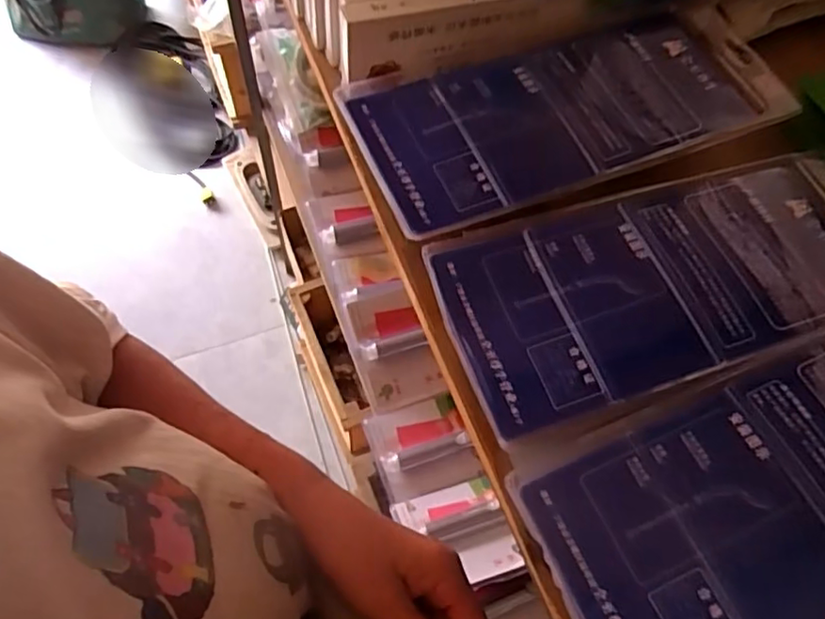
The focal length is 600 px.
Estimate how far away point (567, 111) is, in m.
0.434
